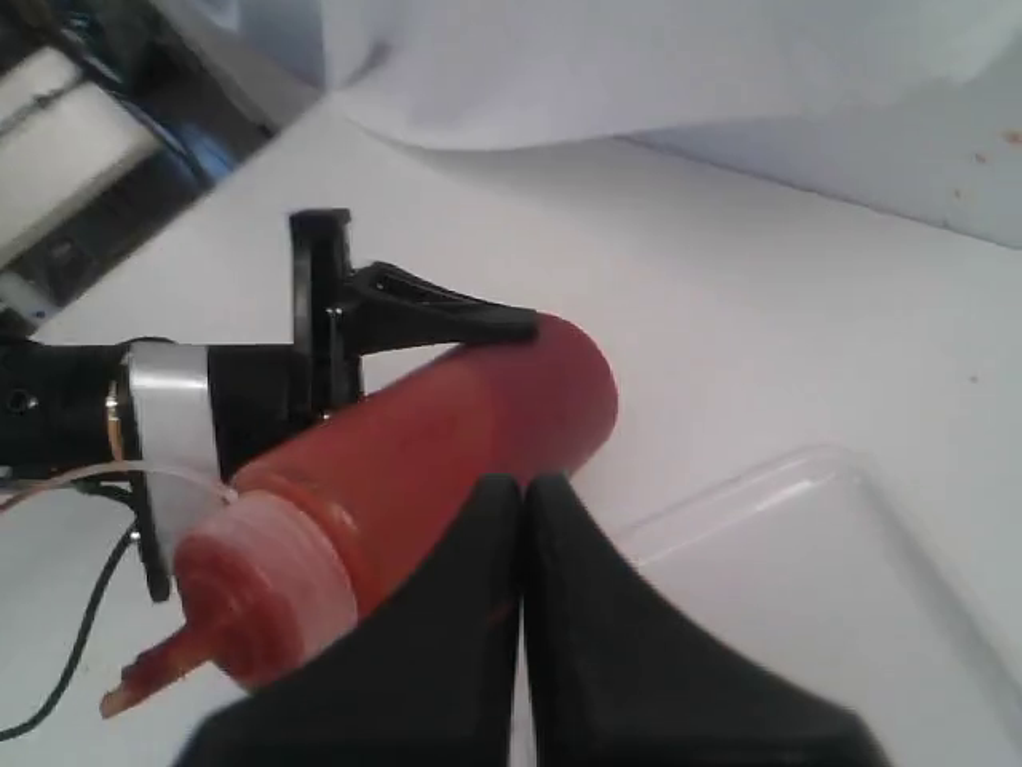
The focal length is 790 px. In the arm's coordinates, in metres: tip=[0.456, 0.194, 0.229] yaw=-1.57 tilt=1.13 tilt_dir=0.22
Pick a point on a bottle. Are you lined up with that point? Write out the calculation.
Bottle: at (419, 440)
Where the gripper would land if lowered straight down: below the image
Offset right in the image ≈ -0.059 m
Offset up in the image ≈ 0.081 m
Image right, in the arm's axes = (cos(yaw), sin(yaw)) = (cos(-1.57), sin(-1.57)) = (0.001, -1.000)
Image up, in the arm's axes = (-sin(yaw), cos(yaw)) = (1.000, 0.001)
Move = offset right · image right + offset up · image up = -0.059 · (0.001, -1.000) + 0.081 · (1.000, 0.001) = (0.081, 0.059) m
New position = tip + move = (0.456, 0.194) + (0.081, 0.059) = (0.537, 0.253) m
Distance to move = √(0.081² + 0.059²) = 0.100 m
Lined up (within 0.02 m)? 0.100 ≥ 0.02, so no
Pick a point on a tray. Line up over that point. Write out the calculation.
Tray: at (831, 592)
Where the gripper would land if lowered straight down: below the image
Offset right in the image ≈ 0.041 m
Offset up in the image ≈ 0.099 m
Image right, in the arm's axes = (cos(yaw), sin(yaw)) = (cos(-1.57), sin(-1.57)) = (0.001, -1.000)
Image up, in the arm's axes = (-sin(yaw), cos(yaw)) = (1.000, 0.001)
Move = offset right · image right + offset up · image up = 0.041 · (0.001, -1.000) + 0.099 · (1.000, 0.001) = (0.099, -0.041) m
New position = tip + move = (0.456, 0.194) + (0.099, -0.041) = (0.555, 0.153) m
Distance to move = √(0.099² + (-0.041)²) = 0.107 m
Lined up before moving (within 0.02 m)? 0.107 ≥ 0.02, so no
